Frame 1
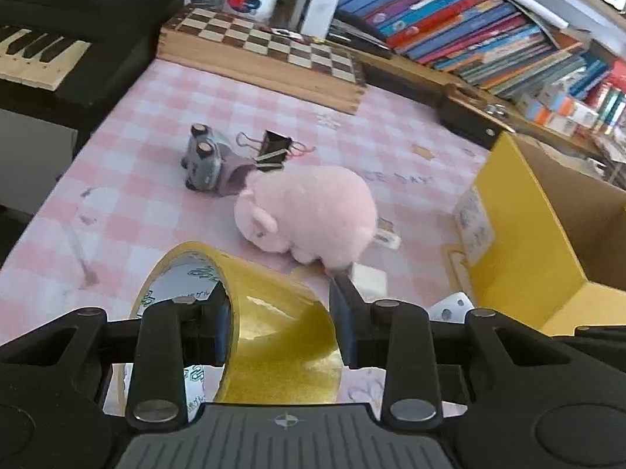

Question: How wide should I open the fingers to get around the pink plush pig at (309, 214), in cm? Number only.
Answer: 7.5

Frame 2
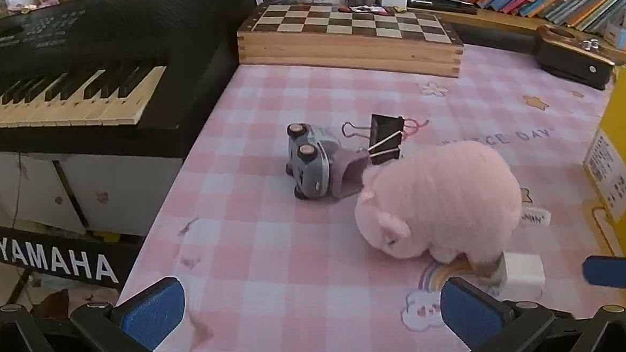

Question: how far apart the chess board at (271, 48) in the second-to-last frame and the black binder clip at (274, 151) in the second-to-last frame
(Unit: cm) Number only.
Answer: 22.7

